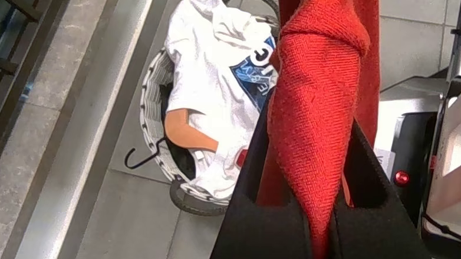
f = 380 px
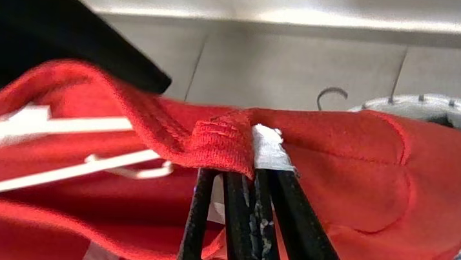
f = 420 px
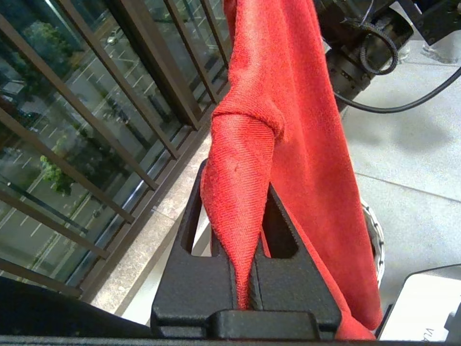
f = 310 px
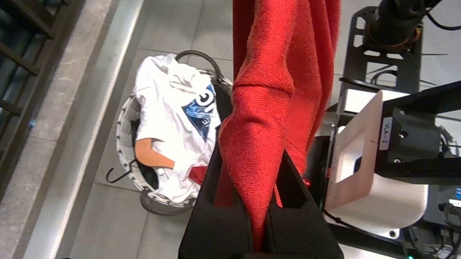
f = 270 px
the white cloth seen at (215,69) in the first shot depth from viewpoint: 0.788 metres
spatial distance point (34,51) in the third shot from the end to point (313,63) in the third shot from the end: 0.724 metres
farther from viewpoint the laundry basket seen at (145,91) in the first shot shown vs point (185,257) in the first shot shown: Point (185,257) in the first shot shown
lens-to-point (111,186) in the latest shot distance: 1.019 metres
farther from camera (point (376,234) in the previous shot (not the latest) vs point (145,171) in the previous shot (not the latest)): Point (145,171) in the previous shot (not the latest)
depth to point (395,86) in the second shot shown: 0.942 metres
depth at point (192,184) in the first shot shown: 0.781 metres
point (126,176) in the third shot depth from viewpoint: 0.942 metres
